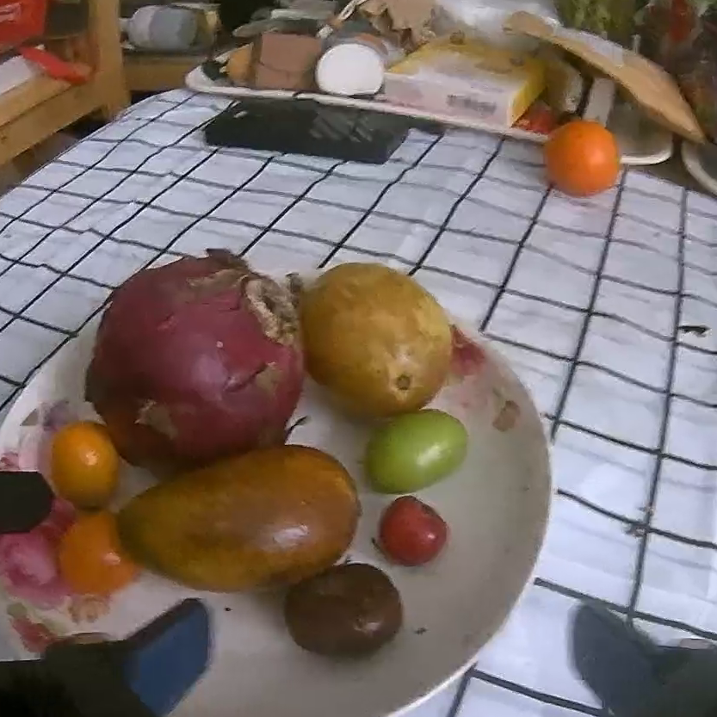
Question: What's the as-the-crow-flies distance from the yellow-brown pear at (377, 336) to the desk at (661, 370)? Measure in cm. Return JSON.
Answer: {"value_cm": 15.0}

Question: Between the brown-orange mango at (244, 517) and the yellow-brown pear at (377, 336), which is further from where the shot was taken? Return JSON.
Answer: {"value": "yellow-brown pear"}

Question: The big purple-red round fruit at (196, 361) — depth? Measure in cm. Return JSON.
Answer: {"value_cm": 18.7}

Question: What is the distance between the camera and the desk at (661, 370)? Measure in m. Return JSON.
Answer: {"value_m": 0.287}

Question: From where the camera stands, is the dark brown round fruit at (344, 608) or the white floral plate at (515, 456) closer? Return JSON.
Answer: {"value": "dark brown round fruit"}

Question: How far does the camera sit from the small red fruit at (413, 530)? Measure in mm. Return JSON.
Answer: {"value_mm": 204}

